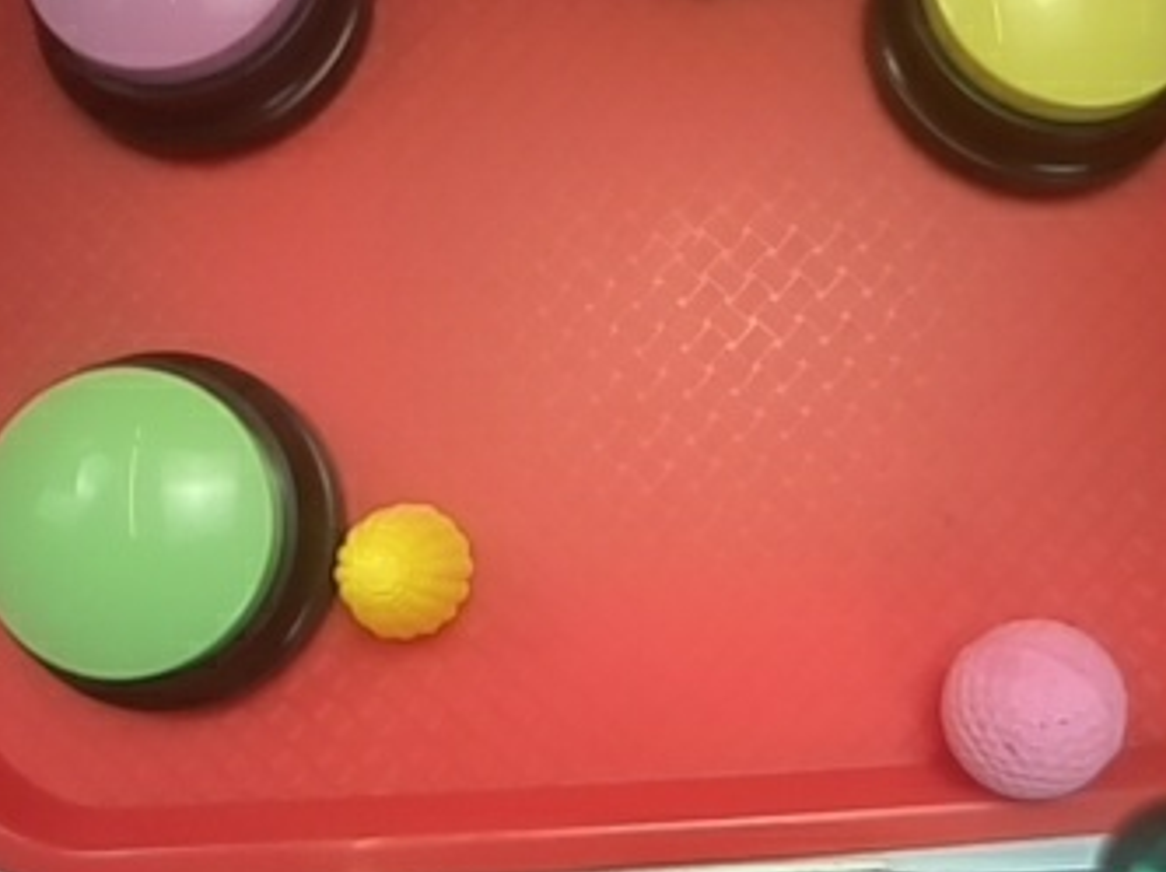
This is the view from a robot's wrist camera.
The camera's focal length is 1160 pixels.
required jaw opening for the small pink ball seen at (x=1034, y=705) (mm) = 43
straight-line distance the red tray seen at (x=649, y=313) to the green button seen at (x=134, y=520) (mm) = 132
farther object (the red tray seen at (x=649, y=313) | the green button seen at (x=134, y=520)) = red tray
